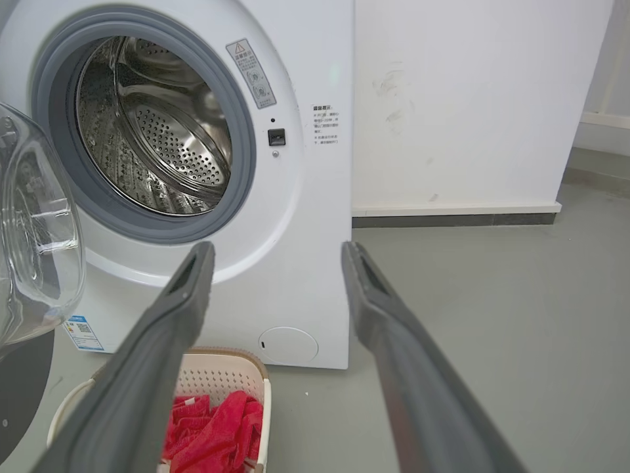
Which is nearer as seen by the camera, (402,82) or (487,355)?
(487,355)

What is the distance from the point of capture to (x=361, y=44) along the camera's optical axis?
2.839 feet

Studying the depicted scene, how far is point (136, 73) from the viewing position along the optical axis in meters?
0.717

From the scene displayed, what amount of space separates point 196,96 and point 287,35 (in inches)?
19.77

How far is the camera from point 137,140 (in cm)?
79.1

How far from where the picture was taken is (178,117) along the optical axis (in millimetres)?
779

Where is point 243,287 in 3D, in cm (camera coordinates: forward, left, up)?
(54.6, 12.4, -8.7)

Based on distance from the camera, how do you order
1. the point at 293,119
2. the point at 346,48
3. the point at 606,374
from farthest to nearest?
the point at 606,374, the point at 293,119, the point at 346,48

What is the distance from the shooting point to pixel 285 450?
55.3 centimetres

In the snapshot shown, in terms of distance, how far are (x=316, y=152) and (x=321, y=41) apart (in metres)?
0.123

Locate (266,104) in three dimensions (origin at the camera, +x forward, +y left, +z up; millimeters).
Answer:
(407, 62, 168)

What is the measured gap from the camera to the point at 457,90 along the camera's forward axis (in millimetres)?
930

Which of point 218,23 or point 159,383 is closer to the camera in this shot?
point 159,383

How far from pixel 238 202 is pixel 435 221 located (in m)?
0.833

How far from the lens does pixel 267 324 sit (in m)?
0.592

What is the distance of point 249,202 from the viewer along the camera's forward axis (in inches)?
19.00

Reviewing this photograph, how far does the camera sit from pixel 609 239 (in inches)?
41.31

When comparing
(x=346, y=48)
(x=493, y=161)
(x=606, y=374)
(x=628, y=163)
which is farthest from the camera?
(x=628, y=163)

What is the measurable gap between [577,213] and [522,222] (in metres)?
0.221

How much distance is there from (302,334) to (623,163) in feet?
5.045

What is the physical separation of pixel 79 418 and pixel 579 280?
3.653ft

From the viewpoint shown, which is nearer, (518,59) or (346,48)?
(346,48)

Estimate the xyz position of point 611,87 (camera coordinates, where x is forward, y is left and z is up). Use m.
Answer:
(1.337, -1.138, 0.572)
